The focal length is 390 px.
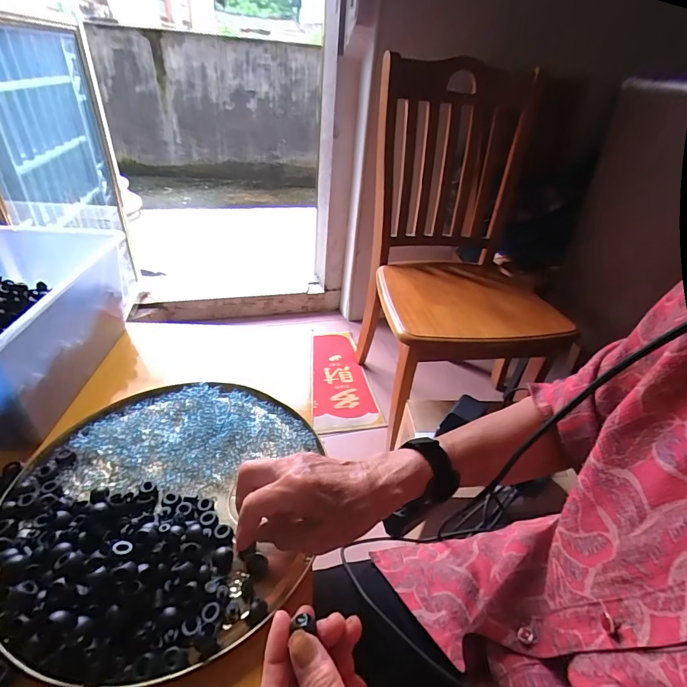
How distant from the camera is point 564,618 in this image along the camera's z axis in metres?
0.283

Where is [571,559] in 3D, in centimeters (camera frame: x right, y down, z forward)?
(17.3, 16.4, 29.3)

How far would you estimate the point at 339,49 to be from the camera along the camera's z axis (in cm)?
103.8

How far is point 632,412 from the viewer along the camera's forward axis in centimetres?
27.0

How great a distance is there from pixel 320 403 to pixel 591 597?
96.9 centimetres

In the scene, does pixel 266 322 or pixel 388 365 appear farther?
pixel 266 322

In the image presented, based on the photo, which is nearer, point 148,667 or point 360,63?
point 148,667

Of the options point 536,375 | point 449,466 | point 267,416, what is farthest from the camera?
point 536,375

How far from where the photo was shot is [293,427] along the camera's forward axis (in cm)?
45.4

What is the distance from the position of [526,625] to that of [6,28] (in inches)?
48.31

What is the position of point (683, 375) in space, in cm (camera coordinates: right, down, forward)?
(21.6, 2.0, 24.5)

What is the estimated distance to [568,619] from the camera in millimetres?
280

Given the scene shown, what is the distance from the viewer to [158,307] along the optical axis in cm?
146.7

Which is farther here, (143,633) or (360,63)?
(360,63)

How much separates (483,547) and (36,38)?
1.277 m

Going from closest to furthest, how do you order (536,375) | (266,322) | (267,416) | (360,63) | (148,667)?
(148,667) → (267,416) → (536,375) → (360,63) → (266,322)

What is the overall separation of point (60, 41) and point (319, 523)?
1.266m

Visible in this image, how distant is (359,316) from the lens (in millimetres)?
1608

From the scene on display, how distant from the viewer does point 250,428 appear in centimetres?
44.5

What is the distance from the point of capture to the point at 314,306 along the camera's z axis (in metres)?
1.645

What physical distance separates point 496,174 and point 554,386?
3.051ft

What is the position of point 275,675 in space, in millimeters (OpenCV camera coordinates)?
(-42, 206, 239)

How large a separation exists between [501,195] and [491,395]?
679 millimetres
